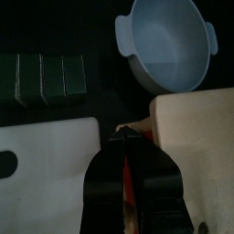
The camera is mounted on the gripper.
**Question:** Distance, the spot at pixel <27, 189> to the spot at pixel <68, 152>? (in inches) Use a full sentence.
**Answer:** The straight-line distance between the spot at pixel <27, 189> and the spot at pixel <68, 152> is 2.2 inches.

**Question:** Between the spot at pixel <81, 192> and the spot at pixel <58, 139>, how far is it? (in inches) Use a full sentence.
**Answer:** The estimated distance from the spot at pixel <81, 192> to the spot at pixel <58, 139> is 2.4 inches.

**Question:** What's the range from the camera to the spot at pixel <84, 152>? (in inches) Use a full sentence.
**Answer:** The spot at pixel <84, 152> is at a depth of 7.8 inches.

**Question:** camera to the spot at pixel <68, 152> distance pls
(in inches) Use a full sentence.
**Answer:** The z-distance from the camera to the spot at pixel <68, 152> is 7.6 inches.

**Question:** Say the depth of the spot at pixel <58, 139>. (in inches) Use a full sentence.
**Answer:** The distance from the camera to the spot at pixel <58, 139> is 7.6 inches.

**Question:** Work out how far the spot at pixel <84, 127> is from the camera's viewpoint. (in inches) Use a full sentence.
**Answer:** The depth at the spot at pixel <84, 127> is 8.1 inches.

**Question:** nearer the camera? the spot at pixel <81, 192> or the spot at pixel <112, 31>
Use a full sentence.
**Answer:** Of the spot at pixel <81, 192> and the spot at pixel <112, 31>, the lower depth value goes to the spot at pixel <81, 192>.

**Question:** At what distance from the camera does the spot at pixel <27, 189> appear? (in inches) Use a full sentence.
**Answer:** Measured from the camera, the spot at pixel <27, 189> is 6.9 inches away.

